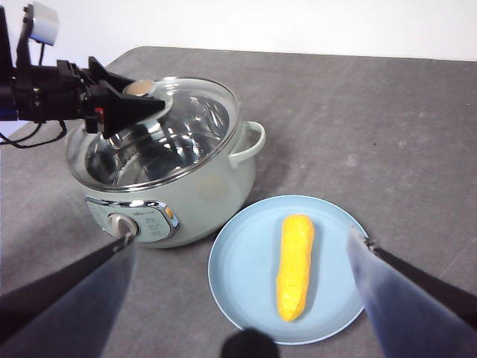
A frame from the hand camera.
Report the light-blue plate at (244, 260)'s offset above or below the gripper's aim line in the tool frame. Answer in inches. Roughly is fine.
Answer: 7 in down
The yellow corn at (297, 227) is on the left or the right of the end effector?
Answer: Right
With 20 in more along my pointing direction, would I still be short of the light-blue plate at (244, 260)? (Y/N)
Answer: N
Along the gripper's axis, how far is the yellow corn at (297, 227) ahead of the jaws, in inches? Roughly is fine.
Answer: About 10 in
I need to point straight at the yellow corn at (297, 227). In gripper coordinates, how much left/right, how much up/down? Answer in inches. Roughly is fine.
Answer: 3 in right, 5 in down
